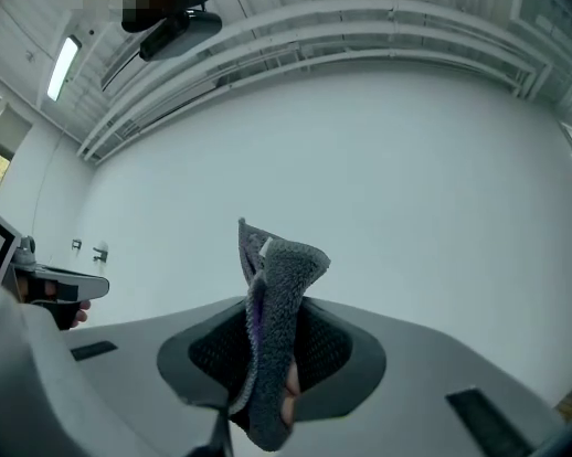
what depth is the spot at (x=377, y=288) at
52.3 centimeters

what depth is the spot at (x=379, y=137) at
70.3 centimeters

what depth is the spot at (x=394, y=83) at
79.0 centimeters

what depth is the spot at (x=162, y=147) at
116.9 centimeters

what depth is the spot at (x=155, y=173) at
106.3 centimeters

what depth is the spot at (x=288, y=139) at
83.0 centimeters

